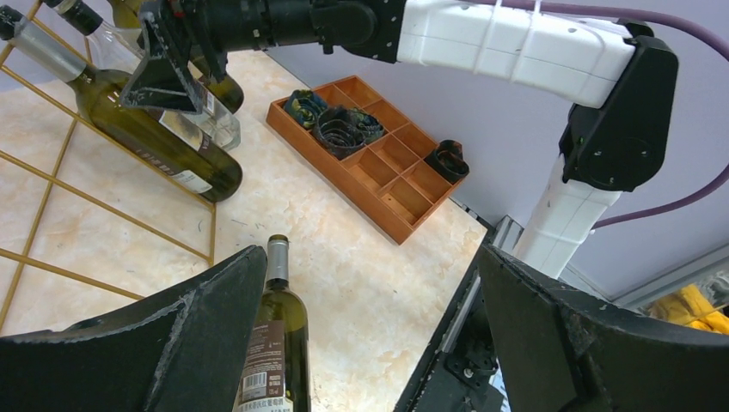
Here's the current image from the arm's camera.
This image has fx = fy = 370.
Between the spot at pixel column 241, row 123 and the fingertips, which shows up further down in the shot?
the fingertips
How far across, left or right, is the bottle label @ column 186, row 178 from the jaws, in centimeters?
left 24 cm
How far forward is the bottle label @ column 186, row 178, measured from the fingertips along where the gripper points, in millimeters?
256 mm
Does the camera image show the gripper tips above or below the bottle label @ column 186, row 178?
below
